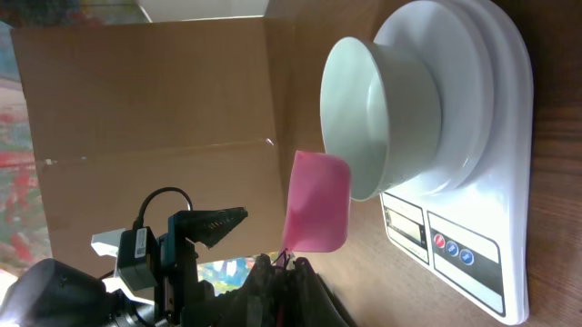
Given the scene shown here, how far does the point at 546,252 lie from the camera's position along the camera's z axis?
0.174 meters

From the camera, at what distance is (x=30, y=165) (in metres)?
2.141

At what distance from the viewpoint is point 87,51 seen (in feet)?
2.901

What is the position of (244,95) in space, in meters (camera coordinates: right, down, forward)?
(-0.147, -0.223, 0.980)

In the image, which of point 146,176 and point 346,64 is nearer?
point 346,64

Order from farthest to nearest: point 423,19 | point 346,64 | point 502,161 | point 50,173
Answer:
1. point 50,173
2. point 346,64
3. point 423,19
4. point 502,161

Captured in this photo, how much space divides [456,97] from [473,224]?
8.7 centimetres

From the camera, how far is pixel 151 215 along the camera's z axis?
3.146 ft

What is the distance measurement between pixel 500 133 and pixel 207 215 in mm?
285

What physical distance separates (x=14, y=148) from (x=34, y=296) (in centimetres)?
257.4

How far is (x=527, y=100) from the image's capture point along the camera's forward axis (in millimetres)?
160

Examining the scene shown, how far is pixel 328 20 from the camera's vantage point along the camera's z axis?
1.478ft

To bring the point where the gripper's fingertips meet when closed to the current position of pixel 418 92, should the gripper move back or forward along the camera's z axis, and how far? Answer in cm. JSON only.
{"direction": "forward", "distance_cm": 8.5}

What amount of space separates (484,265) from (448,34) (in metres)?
0.152

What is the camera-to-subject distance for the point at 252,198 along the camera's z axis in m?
1.019

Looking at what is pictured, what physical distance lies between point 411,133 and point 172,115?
0.895 meters

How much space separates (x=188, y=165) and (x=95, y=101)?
1.113ft

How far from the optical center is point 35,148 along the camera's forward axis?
2.935ft

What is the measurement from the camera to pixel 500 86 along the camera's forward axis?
161mm

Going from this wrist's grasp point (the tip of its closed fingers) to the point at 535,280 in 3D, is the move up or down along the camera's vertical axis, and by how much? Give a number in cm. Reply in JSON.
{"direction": "down", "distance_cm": 3.9}

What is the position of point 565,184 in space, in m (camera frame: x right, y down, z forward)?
(0.151, 0.012, 0.160)

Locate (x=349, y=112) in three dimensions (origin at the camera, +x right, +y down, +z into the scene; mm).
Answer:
(57, -48, 276)

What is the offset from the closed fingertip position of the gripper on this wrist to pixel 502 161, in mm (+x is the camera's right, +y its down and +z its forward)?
(124, -36, 75)

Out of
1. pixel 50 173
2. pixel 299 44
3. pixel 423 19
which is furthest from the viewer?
pixel 50 173

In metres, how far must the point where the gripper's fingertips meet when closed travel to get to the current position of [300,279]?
0.021

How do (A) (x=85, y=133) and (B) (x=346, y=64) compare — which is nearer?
(B) (x=346, y=64)
